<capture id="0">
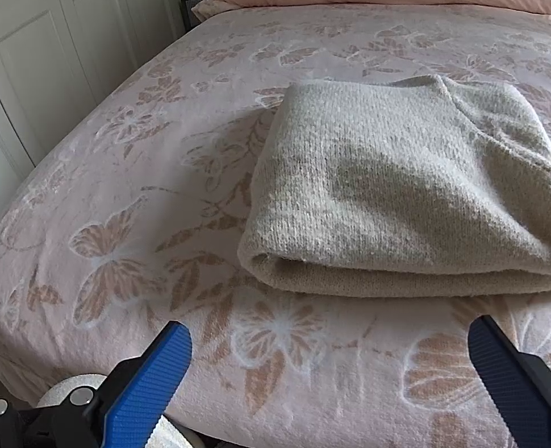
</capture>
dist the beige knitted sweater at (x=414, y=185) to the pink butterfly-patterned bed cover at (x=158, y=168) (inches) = 10.8
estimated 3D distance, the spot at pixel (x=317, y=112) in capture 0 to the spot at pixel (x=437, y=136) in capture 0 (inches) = 3.6
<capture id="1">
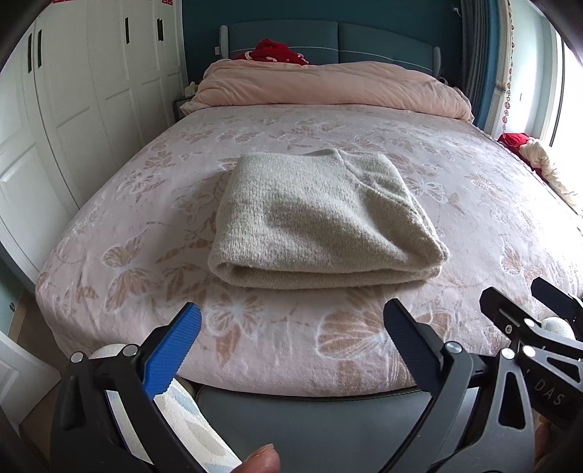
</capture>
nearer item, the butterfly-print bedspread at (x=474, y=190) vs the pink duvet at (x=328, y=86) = butterfly-print bedspread
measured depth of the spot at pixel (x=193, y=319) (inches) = 4.0
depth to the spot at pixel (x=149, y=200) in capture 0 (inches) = 13.0
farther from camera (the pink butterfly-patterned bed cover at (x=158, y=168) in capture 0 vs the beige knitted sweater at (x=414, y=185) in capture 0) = pink butterfly-patterned bed cover
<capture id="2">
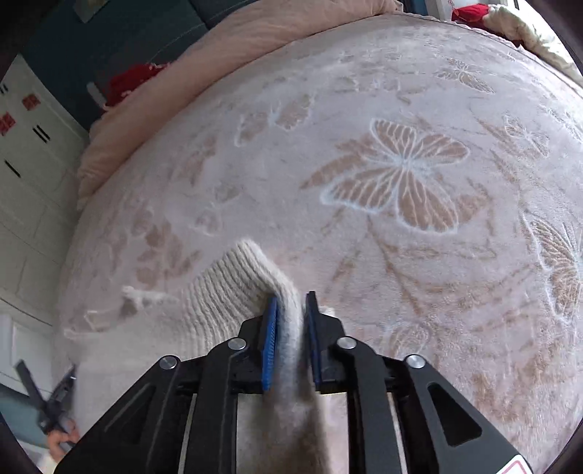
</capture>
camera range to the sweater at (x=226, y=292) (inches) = 6.1
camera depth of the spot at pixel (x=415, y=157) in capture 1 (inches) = 19.6
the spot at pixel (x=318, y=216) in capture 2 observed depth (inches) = 6.3
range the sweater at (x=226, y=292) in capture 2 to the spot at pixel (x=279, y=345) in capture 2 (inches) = 2.5
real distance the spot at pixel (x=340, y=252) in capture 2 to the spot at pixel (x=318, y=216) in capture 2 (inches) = 1.4
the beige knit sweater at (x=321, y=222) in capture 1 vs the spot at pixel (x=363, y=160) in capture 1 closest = beige knit sweater at (x=321, y=222) in capture 1
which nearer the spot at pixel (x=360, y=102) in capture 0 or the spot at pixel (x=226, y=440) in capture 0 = spot at pixel (x=226, y=440) in capture 0
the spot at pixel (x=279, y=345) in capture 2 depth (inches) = 4.4
